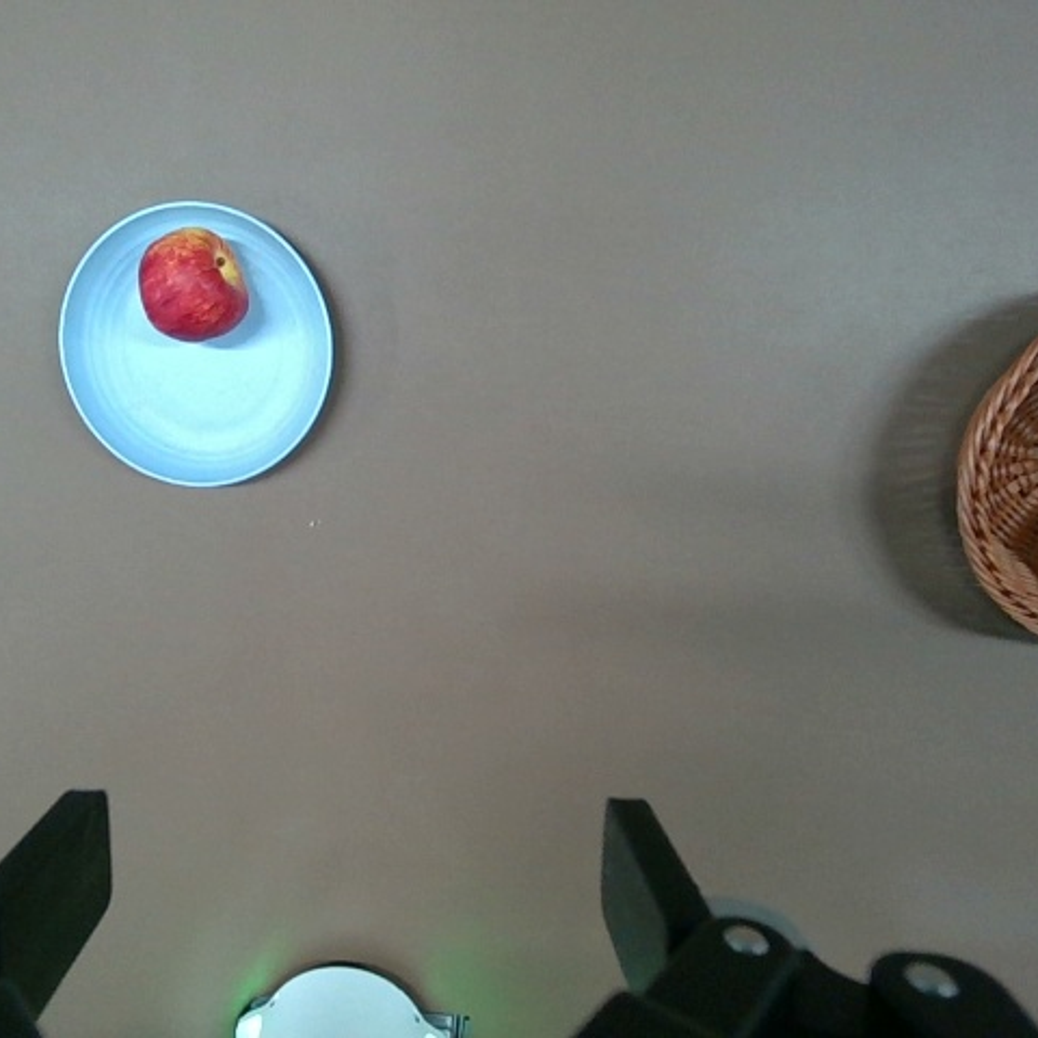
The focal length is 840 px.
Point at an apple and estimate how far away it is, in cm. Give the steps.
Pixel: (195, 286)
Opposite edges: (173, 231), (209, 338)
Span in pixels = sqrt((209 - 173)**2 + (338 - 231)**2) = 113 px
Real span ~ 6.7 cm
Depth = focal length * real span / span in pixels = 840 * 6.7 / 113 = 49.8 cm
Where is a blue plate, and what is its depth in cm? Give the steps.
Pixel: (200, 398)
Opposite edges: (196, 202), (196, 487)
Span in pixels = 487 - 202 = 285 px
Real span ~ 20.2 cm
Depth = focal length * real span / span in pixels = 840 * 20.2 / 285 = 59.5 cm
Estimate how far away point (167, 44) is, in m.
0.578
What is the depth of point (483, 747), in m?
0.675
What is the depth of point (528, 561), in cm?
63.9
